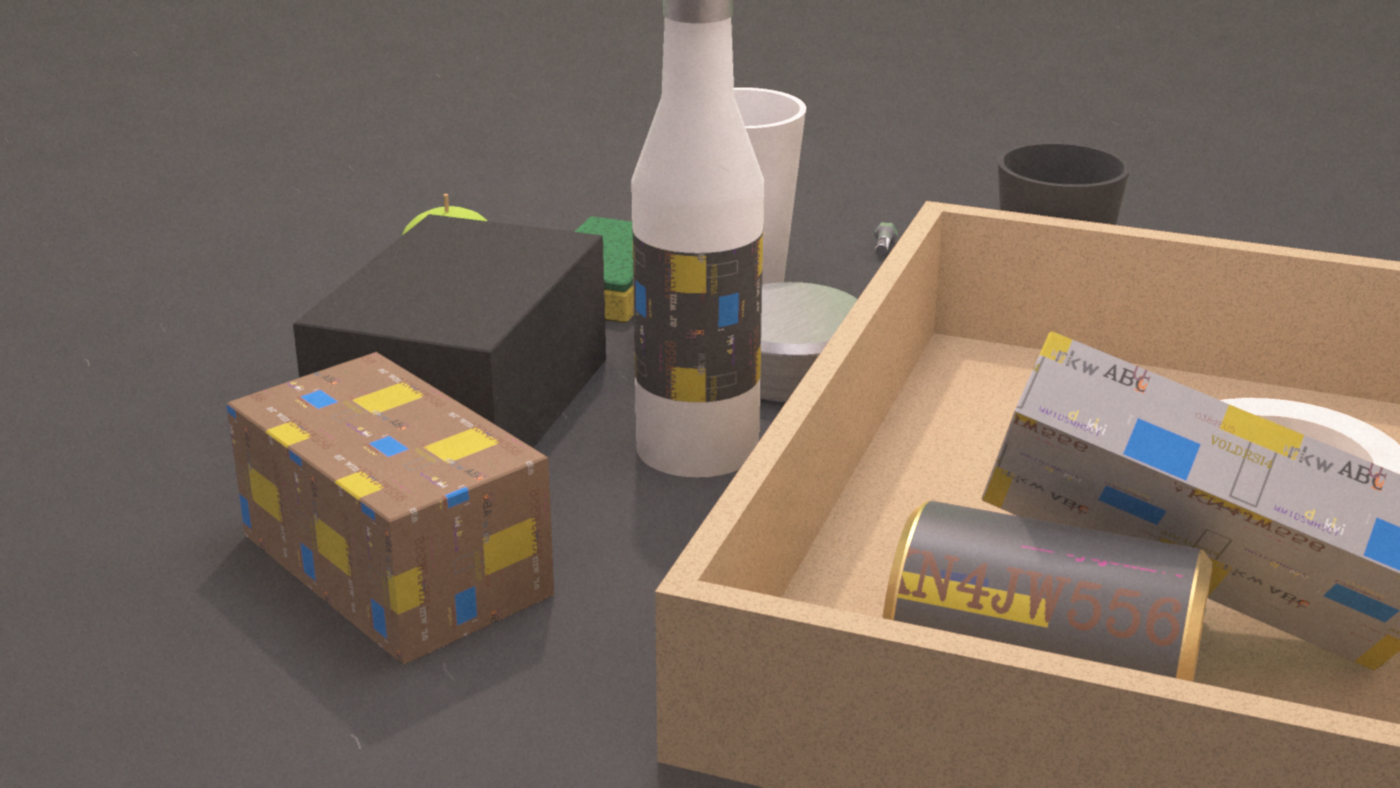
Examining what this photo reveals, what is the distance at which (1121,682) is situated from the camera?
21.91 inches

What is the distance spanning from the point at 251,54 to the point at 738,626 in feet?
3.27

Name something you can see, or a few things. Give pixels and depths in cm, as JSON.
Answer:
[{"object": "bottle", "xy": [697, 258], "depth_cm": 77.0}, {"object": "bolt", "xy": [884, 237], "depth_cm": 106.1}]

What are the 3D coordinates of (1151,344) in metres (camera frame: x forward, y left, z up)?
(0.915, -0.238, 0.026)

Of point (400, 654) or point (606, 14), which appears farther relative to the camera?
point (606, 14)

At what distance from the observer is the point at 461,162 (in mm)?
1209

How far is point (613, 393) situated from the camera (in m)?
0.90

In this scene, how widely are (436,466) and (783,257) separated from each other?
34.4cm

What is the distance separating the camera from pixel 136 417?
874 mm

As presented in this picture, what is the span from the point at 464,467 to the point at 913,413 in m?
0.27

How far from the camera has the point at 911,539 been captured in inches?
24.97

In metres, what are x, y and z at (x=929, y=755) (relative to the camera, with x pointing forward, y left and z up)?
(0.592, -0.078, -0.123)

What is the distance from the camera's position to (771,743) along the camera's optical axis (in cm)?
61.4

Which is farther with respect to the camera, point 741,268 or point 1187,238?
point 1187,238

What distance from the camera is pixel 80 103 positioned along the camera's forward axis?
1.32 m

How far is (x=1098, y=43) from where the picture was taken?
1.47 m

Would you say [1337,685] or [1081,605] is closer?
[1081,605]

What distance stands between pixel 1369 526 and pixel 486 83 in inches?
35.83
